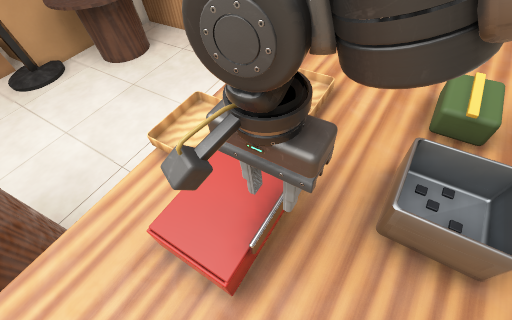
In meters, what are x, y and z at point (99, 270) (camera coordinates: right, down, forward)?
(-0.231, 0.163, 0.381)

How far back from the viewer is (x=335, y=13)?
122 millimetres

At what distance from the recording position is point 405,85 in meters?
0.118

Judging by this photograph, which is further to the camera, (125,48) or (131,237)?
(125,48)

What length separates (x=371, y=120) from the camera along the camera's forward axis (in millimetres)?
524

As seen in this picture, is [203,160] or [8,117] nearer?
[203,160]

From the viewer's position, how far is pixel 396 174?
1.366ft

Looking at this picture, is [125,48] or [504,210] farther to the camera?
[125,48]

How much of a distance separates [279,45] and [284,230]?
0.316 meters

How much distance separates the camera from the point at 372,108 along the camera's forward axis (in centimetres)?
54.6

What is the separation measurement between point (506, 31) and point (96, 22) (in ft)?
8.360

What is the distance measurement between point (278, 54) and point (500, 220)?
405 millimetres

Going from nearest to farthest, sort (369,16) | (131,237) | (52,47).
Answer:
(369,16)
(131,237)
(52,47)

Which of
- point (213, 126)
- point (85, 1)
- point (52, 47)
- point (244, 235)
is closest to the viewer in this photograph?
point (213, 126)

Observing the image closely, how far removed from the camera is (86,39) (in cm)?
245.6

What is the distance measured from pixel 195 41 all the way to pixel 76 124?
6.785ft

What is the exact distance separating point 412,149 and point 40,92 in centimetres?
267.0

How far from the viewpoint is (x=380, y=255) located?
362 mm

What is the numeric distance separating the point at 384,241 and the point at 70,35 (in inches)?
117.40

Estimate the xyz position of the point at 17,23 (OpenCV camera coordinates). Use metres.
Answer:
(-1.860, -1.065, 2.007)

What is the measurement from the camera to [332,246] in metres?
0.375

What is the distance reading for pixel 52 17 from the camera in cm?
217.5

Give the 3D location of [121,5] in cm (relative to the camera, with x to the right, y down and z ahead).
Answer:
(-105.5, -121.2, 201.8)
